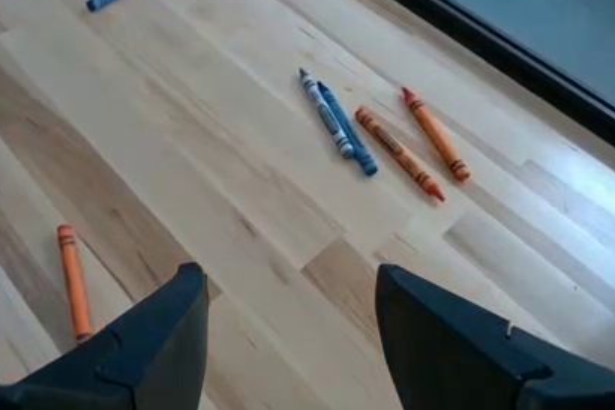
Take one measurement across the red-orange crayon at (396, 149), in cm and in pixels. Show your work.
Physical size ≈ 9.0 cm
Edges: (358, 109), (443, 198)
Size in the image = √((443 − 358)² + (198 − 109)²) = 123 px
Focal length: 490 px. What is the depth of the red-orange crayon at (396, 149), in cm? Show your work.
Distance = focal length × physical size / size in the image = 490 × 9.0 / 123 = 35.9 cm
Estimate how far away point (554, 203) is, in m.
0.35
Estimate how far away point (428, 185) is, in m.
0.34
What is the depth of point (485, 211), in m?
0.34
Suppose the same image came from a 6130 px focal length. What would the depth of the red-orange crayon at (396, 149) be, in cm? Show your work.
Distance = focal length × physical size / size in the image = 6130 × 9.0 / 123 = 448.5 cm
